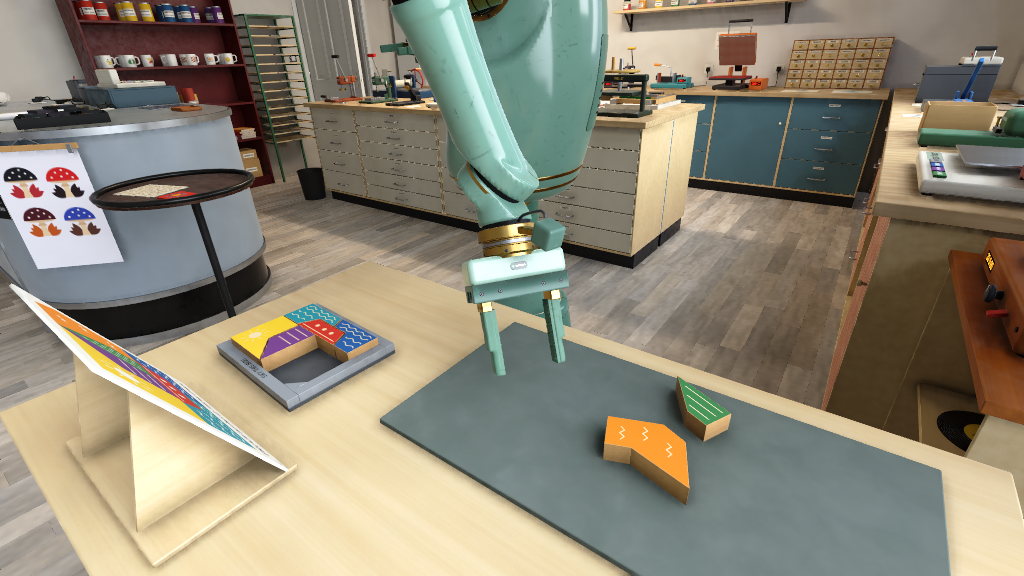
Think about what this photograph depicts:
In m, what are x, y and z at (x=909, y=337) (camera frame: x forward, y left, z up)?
(1.214, -1.019, -0.127)

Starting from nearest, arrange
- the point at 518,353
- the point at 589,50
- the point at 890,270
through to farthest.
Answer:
the point at 518,353 < the point at 589,50 < the point at 890,270

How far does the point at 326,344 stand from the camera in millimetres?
699

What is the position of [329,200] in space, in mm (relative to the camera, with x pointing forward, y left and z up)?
(4560, 1757, 842)

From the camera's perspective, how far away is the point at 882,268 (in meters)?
1.193

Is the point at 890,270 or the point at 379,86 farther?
the point at 379,86

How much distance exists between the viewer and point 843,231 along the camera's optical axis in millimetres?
3439

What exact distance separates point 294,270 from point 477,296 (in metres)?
2.903

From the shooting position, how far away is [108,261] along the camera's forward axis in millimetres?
2075

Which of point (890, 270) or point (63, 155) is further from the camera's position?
point (63, 155)

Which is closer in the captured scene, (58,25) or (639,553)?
(639,553)

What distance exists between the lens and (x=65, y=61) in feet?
12.886

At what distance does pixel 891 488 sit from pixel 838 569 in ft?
0.421

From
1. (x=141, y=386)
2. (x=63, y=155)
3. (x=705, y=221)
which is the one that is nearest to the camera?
(x=141, y=386)

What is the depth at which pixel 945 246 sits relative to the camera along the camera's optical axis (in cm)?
110.4

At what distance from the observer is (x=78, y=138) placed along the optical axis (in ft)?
6.235

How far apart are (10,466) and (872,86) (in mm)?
5633

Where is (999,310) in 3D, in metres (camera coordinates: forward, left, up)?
(0.756, -0.778, -0.036)

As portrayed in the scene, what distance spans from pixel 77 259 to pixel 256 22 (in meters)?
4.078

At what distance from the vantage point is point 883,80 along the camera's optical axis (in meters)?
3.966

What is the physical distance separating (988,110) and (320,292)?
2.384 meters

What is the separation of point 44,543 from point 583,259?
8.775ft

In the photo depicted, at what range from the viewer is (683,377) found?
2.109ft
